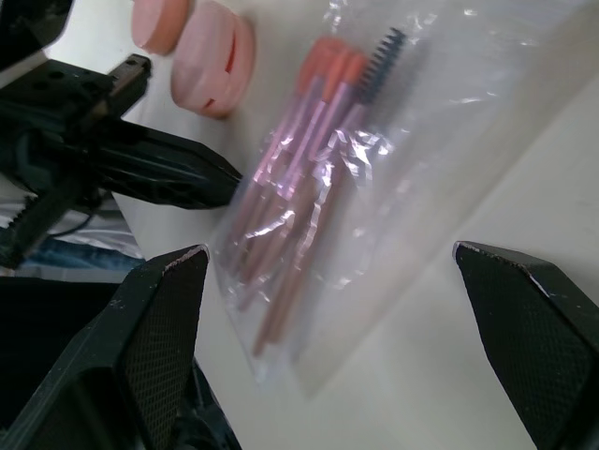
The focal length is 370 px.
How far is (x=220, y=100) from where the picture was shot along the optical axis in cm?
17.9

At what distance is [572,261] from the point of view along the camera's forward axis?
81 millimetres

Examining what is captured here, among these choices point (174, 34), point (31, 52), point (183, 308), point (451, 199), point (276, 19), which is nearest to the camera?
point (183, 308)

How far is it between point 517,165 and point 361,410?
3.57 inches

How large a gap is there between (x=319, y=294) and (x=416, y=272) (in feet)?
0.132

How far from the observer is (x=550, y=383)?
0.217 feet

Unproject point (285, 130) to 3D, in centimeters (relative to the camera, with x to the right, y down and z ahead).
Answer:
(-0.7, -3.7, 14.7)

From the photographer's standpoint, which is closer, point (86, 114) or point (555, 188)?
point (555, 188)

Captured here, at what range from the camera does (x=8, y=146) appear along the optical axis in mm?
138

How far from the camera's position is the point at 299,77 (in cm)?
14.3

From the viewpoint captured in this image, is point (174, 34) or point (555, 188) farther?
point (174, 34)

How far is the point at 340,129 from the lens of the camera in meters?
0.126

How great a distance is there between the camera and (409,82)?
114 millimetres

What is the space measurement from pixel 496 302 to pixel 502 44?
6.6cm

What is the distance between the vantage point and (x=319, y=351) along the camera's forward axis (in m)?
0.137

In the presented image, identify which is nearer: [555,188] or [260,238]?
[555,188]

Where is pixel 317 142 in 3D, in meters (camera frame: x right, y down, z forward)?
(0.005, -0.029, 0.133)

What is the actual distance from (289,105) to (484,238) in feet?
0.293

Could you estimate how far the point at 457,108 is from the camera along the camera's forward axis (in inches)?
4.07

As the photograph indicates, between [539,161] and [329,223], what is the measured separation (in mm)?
68

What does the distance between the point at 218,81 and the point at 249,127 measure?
26mm

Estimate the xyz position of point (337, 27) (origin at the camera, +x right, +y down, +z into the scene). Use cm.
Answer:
(1.3, -7.3, 13.7)

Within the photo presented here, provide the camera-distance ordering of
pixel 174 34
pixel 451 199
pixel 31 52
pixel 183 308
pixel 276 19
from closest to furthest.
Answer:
pixel 183 308 < pixel 451 199 < pixel 31 52 < pixel 276 19 < pixel 174 34
